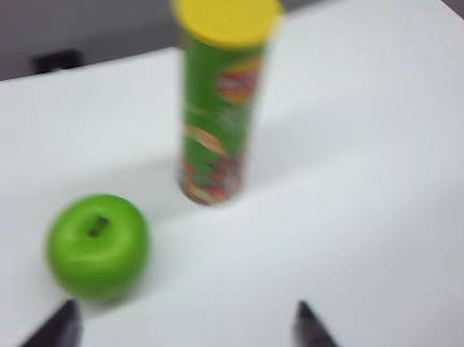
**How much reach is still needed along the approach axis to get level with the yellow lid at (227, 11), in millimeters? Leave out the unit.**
252

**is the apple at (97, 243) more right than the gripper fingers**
No.

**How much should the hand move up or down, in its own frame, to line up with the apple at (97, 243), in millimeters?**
170 down

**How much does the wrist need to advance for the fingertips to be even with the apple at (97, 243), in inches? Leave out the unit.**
8.1

